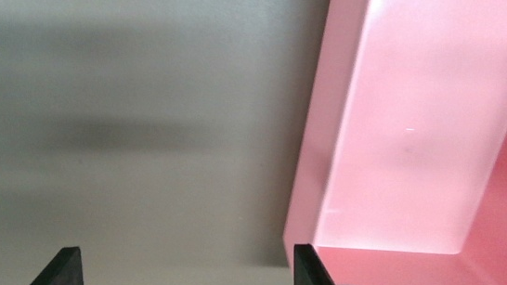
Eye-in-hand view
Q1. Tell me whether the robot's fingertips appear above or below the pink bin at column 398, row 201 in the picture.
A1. below

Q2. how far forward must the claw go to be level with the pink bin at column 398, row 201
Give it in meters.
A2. 0.237

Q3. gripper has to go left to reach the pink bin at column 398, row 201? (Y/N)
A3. N

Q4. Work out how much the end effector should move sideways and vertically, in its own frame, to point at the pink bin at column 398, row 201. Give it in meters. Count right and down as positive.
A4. (0.227, 0.062)

